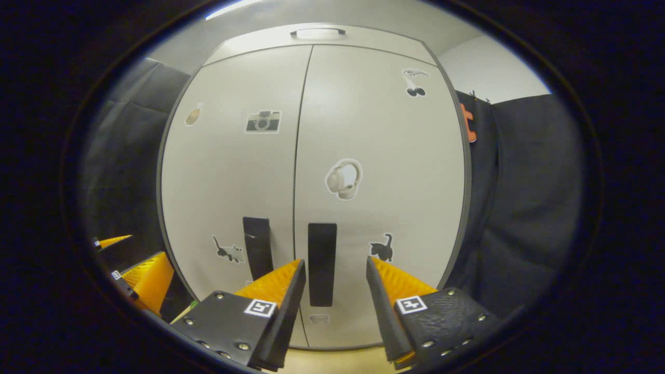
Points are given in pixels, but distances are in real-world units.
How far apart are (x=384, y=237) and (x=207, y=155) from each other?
21.9 centimetres

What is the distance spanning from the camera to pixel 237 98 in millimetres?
141

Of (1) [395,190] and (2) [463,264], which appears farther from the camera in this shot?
(2) [463,264]

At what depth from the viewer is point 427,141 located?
6.63 inches

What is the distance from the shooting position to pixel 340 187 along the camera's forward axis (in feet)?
0.53

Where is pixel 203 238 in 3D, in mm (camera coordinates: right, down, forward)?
(-152, 63, 146)

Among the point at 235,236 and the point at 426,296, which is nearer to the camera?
the point at 426,296

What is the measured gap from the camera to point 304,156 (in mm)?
154

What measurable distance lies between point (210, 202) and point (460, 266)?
711mm

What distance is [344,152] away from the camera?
159 millimetres

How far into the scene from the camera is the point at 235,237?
0.15 m

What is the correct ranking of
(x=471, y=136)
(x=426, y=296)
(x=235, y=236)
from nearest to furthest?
(x=426, y=296)
(x=235, y=236)
(x=471, y=136)

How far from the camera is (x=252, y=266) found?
152 mm

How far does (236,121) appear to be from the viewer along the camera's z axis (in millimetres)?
144

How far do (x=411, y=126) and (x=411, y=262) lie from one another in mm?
184

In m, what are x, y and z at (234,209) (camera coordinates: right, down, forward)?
(-0.101, 0.021, 0.149)

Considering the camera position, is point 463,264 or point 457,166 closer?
point 457,166

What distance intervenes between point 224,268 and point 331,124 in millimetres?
222

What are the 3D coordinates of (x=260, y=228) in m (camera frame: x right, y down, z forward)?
(-0.072, 0.042, 0.152)

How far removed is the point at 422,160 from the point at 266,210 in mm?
177

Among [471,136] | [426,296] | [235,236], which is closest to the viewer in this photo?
[426,296]

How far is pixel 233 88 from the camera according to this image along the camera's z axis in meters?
0.14

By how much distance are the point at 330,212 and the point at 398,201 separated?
0.07 metres
